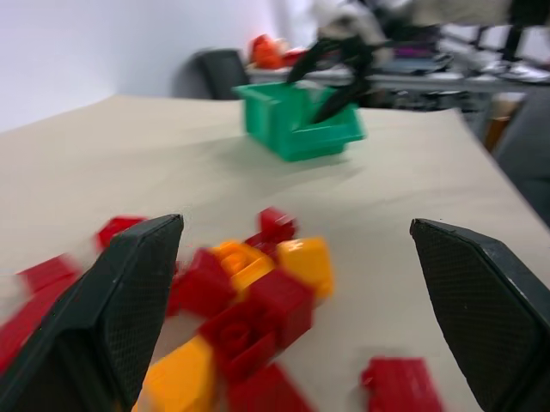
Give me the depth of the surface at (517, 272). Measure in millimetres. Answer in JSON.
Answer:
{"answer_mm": 67}
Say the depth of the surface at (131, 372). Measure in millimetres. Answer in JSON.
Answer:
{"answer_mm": 67}
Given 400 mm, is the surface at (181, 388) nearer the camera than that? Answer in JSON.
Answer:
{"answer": true}
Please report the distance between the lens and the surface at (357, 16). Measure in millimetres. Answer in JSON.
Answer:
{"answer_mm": 361}
